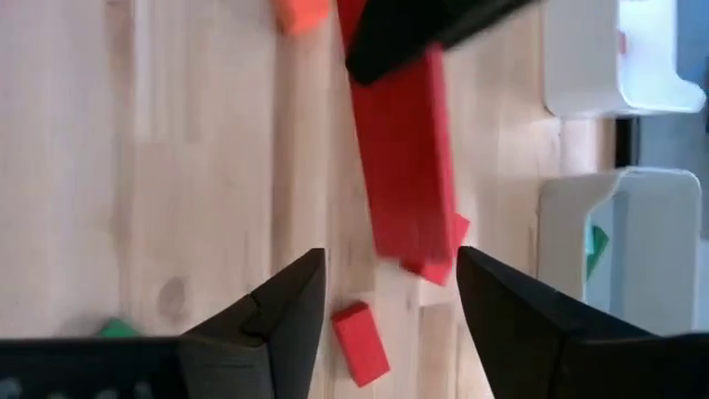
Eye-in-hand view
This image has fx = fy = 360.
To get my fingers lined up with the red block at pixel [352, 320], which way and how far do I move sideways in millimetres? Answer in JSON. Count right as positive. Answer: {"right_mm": -18}
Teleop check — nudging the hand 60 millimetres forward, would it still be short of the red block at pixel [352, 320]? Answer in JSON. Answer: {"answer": true}
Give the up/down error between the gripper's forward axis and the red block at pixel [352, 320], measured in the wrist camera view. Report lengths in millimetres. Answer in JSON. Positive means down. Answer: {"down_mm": 132}
